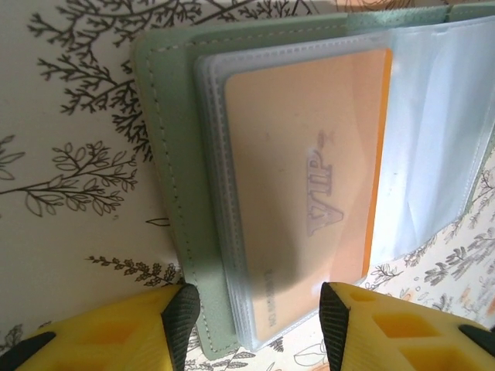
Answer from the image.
L/R of the orange card located at column 309, row 171 w.r.t. gripper ... Right.
